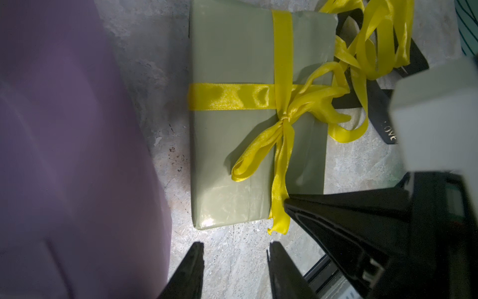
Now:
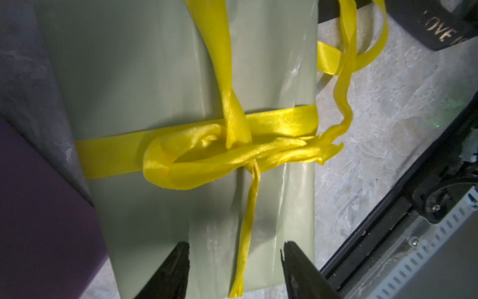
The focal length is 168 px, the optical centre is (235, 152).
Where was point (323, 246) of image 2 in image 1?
[305, 259]
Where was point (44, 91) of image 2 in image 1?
[161, 94]
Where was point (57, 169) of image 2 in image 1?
[145, 149]
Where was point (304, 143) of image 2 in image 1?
moved
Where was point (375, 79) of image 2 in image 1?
[355, 150]
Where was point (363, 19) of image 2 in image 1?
[354, 114]
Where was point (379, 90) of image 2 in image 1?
[356, 157]
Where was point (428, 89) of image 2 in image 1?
[381, 165]
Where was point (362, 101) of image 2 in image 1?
[347, 161]
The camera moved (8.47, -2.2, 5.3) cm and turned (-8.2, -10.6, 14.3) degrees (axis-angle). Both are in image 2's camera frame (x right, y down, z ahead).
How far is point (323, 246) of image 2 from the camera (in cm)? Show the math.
Same point in image 1: (305, 259)
Lens distortion: small, but non-square pixels can throw off triangulation
Estimated depth ≈ 20.4 cm
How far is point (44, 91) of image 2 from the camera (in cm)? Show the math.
Same point in image 1: (161, 94)
Lens distortion: small
Corrected for the turn = (161, 94) rotated by (8.2, 10.6, -14.3) degrees = (178, 87)
Shift in x = 178 − 44 = 134 px
Pixels from centre = 178 − 235 = -57 px
Depth = (focal length × move right − pixels from centre × move ahead) / shift = (168 × 8.47 − (-57) × 5.3) / 134 = (1422.96 − (-302.1)) / 134 = 1725.06 / 134 = 12.9 cm
